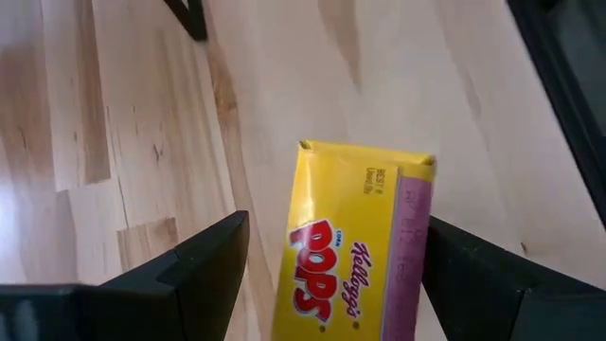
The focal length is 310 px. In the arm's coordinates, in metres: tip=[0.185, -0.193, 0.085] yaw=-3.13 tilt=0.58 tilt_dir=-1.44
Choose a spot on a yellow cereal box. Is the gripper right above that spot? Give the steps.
Yellow cereal box: pixel (355, 247)
Spot straight below the gripper: (333, 226)
Offset right in the picture ~ 0.005 m
Offset up in the picture ~ -0.007 m
Picture right, in the arm's axes = (cos(yaw), sin(yaw)) = (cos(-3.13), sin(-3.13)) = (-1.000, -0.012)
Picture up, in the arm's axes = (-sin(yaw), cos(yaw)) = (0.012, -1.000)
Move = offset right * picture right + offset up * picture up = 0.005 * (-1.000, -0.012) + (-0.007) * (0.012, -1.000) = (-0.005, 0.007) m
New position = tip + move = (0.185, -0.193) + (-0.005, 0.007) = (0.180, -0.186) m
Length of the move = sqrt((-0.005)**2 + 0.007**2) = 0.009 m
Lined up (within 0.02 m)? 0.009 < 0.02, so yes
